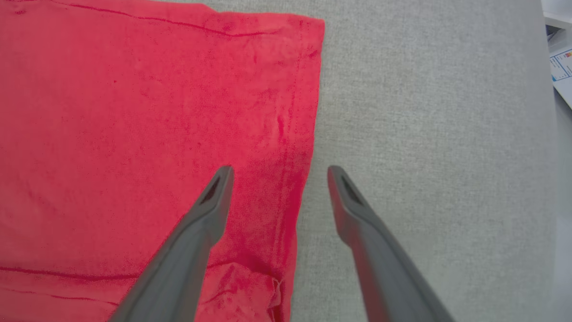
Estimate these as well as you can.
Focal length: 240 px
<question>what is distance of the spot at pixel (54, 297) to the camera
Give it in meters. Leave out the unit.</question>
<answer>0.148</answer>
<question>Measure how far the spot at pixel (54, 297) and the red hem seen at (308, 132) are from each other. Give it in meters. Leave out the unit.</question>
<answer>0.209</answer>
<question>I need to know which of the spot at pixel (63, 169) and the spot at pixel (515, 14) is farther from the camera.</question>
<answer>spot at pixel (515, 14)</answer>
<question>Tell me how far into the scene the red hem seen at (308, 132) sits, measured from the camera. Give it in meters. Leave out the unit.</question>
<answer>0.173</answer>
<question>Tell me which of the spot at pixel (164, 39) and the spot at pixel (458, 33) sits nearer to the lens.</question>
<answer>spot at pixel (164, 39)</answer>
<question>Camera-to-spot at pixel (400, 192) range? Give it in meters. Leave out the unit.</question>
<answer>0.182</answer>
